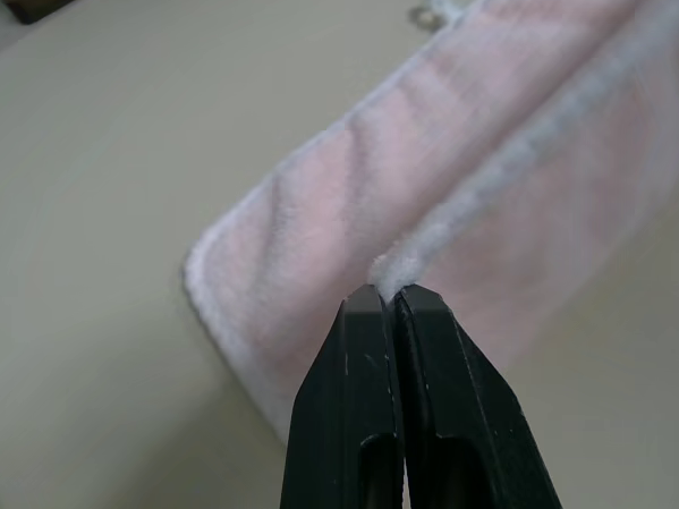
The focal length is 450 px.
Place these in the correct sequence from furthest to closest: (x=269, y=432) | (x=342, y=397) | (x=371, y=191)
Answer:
(x=371, y=191)
(x=269, y=432)
(x=342, y=397)

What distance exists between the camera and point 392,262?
0.317 ft

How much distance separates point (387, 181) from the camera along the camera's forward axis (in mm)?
218

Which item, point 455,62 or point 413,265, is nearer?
point 413,265

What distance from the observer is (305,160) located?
232 mm

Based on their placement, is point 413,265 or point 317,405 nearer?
point 317,405

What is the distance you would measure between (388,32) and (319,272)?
173mm

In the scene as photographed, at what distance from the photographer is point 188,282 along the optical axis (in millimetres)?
208

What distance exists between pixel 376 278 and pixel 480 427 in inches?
1.63

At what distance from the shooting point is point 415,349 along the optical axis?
0.230 feet

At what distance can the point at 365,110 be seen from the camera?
243mm

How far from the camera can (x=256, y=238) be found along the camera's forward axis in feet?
0.70

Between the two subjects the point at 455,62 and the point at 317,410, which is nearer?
the point at 317,410

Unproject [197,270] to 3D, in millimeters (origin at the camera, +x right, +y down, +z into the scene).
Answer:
(-66, 8, 211)

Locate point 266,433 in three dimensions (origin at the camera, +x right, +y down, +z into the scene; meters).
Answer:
(-0.028, 0.068, 0.169)

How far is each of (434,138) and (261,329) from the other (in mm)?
127

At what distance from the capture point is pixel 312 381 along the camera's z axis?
68mm

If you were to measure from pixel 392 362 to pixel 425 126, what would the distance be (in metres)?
0.19

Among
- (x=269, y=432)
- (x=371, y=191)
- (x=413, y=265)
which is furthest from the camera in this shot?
(x=371, y=191)

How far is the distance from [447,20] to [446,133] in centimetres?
9.7

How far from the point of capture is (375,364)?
0.221 feet

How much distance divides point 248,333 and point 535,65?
0.679 feet

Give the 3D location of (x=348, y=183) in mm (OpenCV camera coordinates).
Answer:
(4, -35, 220)
